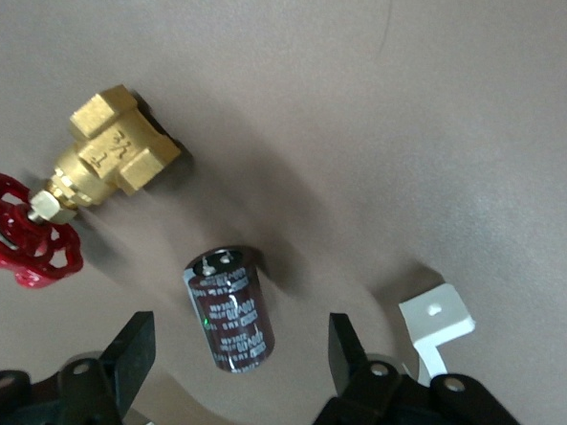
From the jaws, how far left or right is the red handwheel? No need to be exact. Left 3 inches.
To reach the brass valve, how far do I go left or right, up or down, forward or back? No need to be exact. Left 2 inches, up 3 inches and back 1 inch.
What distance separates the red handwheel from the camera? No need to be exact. Approximately 5 inches.
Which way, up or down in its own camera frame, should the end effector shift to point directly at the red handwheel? Up.
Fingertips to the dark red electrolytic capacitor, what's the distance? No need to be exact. Approximately 1 inch.
